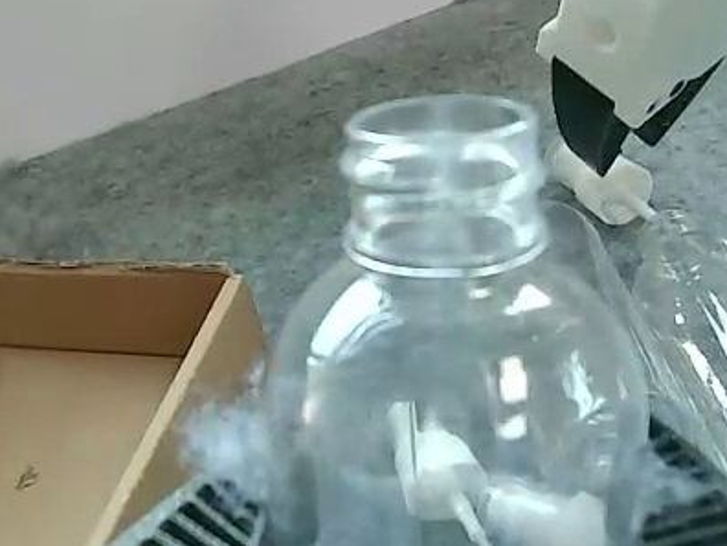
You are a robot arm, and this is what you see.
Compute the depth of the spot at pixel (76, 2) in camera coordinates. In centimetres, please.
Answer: 40.5
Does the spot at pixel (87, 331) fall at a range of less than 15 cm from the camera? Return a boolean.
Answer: False
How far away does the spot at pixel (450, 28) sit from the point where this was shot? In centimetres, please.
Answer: 44.5
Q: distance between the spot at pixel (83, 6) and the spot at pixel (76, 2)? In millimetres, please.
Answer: 4
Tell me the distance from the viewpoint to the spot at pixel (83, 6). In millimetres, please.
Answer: 407
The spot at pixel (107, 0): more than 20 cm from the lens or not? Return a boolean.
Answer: True
